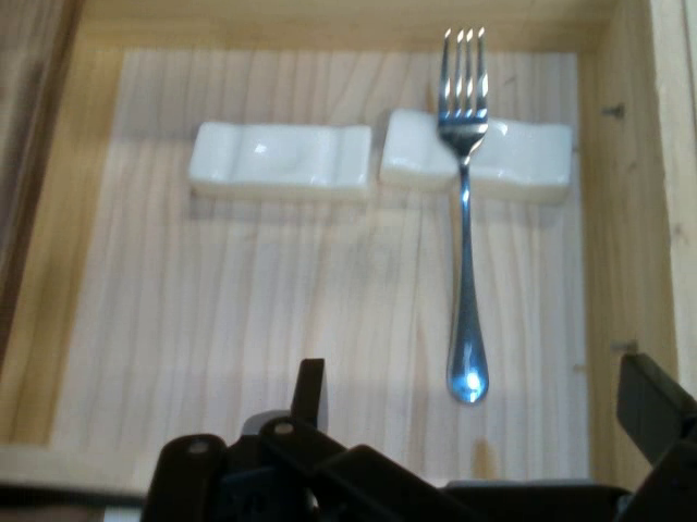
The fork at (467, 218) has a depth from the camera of 36.8 cm.
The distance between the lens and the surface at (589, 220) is 36.6 cm.
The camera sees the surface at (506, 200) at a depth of 37.8 cm.
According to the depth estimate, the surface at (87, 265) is 39.3 cm from the camera.
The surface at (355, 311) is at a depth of 36.8 cm.
